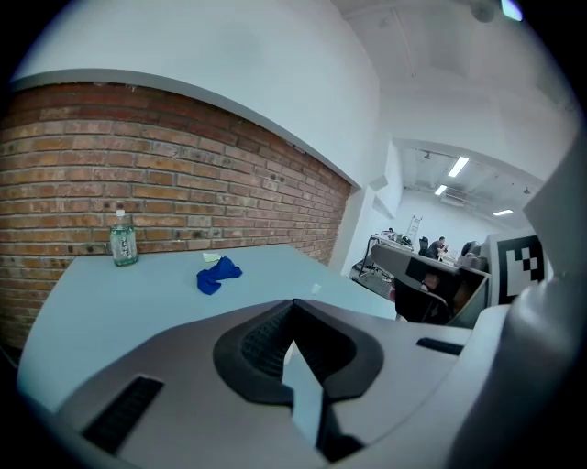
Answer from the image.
pixel x=350, y=122 camera distance	95 cm
spatial distance pixel x=290, y=269 to pixel x=194, y=202	56 cm
range to pixel x=197, y=229	59 cm
pixel x=387, y=280 depth (from camera)	228 cm
pixel x=290, y=269 camera distance	70 cm
pixel x=227, y=265 distance to camera	51 cm
sensor-to-pixel x=194, y=202 distance	55 cm
pixel x=171, y=213 camera range	49 cm
